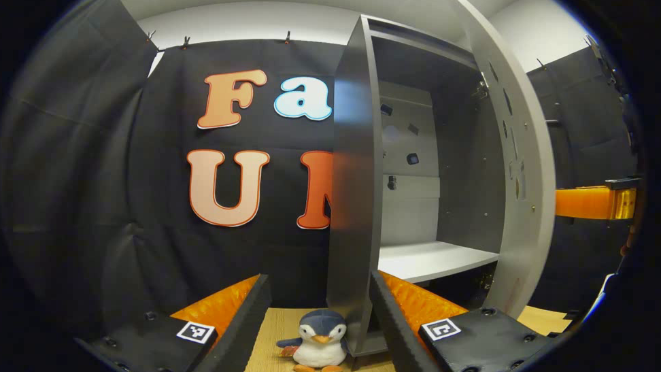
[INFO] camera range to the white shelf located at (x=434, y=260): 0.433 metres
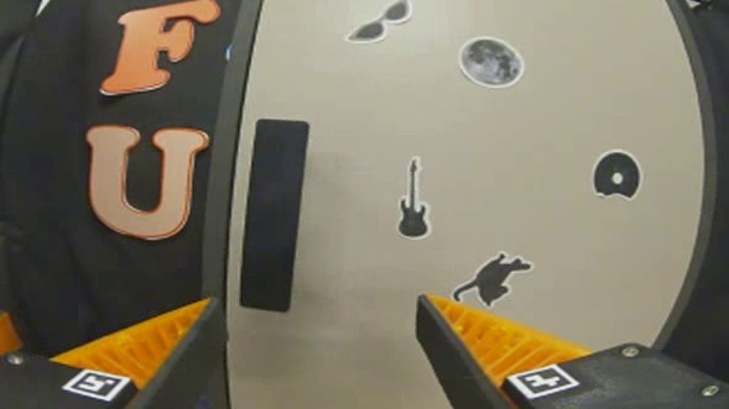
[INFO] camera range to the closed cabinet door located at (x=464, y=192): 0.284 metres
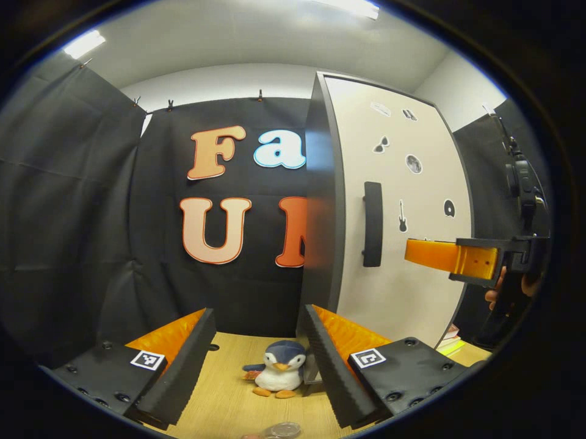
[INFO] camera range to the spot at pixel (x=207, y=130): 0.802 metres
